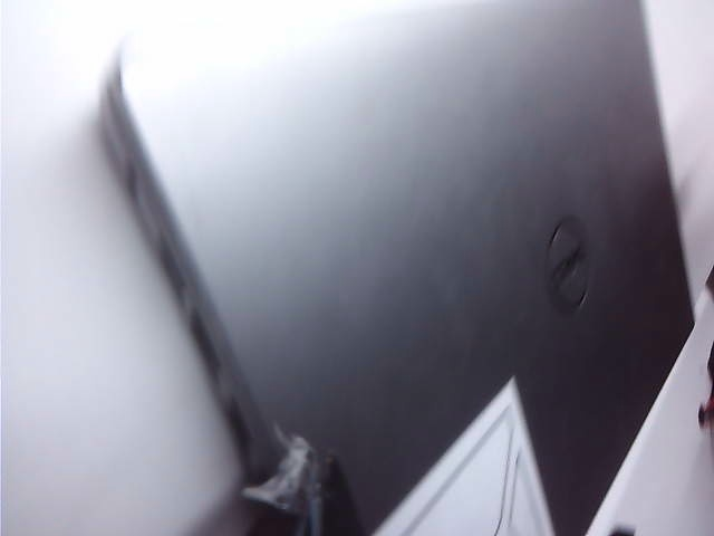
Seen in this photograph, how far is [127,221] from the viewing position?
0.12m

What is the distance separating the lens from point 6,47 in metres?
0.10

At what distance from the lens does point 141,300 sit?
0.12m

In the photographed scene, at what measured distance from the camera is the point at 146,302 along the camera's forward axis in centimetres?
11.7

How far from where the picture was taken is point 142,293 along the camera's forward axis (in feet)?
0.38

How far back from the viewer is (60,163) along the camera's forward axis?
0.11 metres

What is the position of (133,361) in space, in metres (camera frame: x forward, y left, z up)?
(0.114, 0.052, -0.021)

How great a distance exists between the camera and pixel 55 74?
10.6cm

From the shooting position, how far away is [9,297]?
100 mm

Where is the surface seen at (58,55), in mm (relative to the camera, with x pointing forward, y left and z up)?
(107, 65, 45)

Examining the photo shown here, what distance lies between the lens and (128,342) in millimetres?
114
